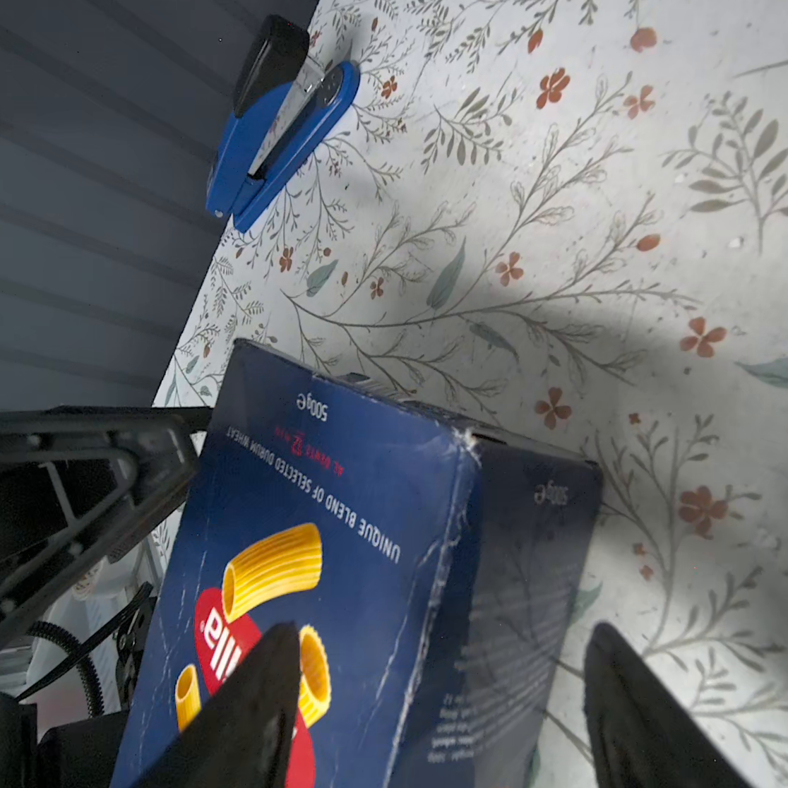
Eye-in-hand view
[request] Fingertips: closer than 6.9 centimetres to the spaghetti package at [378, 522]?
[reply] yes
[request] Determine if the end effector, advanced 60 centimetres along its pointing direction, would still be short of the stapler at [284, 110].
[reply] no
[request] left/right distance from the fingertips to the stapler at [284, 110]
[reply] 10.4 centimetres to the left
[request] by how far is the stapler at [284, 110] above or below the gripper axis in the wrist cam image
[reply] 9.4 centimetres up
